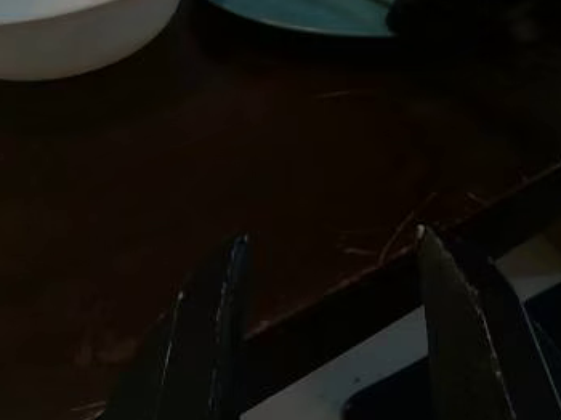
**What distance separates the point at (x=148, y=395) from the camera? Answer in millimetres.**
75

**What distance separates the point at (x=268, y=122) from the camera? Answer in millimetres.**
269

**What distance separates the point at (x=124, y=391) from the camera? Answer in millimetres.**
78

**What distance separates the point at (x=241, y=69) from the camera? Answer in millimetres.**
298

